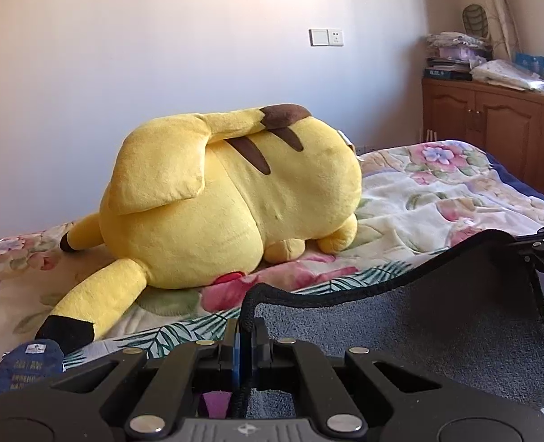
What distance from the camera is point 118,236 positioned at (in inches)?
14.31

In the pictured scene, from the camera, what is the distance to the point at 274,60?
1.314 m

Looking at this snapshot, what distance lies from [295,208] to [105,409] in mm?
392

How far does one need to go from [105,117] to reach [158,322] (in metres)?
1.137

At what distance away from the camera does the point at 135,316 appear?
0.345 m

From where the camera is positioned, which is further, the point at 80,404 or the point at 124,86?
the point at 124,86

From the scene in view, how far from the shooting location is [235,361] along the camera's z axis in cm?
9.6

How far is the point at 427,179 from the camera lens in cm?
71.3

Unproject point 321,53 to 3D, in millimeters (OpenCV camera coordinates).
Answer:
(233, -755, 1360)

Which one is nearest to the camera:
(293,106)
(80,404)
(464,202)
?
(80,404)

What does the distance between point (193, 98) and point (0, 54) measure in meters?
0.888

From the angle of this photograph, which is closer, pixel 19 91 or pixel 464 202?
pixel 464 202

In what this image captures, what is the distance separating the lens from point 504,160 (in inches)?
46.40

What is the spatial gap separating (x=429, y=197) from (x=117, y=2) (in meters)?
1.296

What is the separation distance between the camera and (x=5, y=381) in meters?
0.168

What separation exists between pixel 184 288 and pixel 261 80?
1158 mm

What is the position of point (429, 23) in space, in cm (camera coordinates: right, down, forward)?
(86.4, -108.2, 142.7)

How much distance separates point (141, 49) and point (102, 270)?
1130 mm

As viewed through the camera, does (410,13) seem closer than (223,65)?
No

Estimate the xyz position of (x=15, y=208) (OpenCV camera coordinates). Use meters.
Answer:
(-1.131, -0.084, 1.161)

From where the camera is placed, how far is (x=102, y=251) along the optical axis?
50.6 centimetres

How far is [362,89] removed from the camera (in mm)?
1478

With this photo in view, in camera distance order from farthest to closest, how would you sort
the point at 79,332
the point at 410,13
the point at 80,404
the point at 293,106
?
the point at 410,13 > the point at 293,106 > the point at 79,332 > the point at 80,404
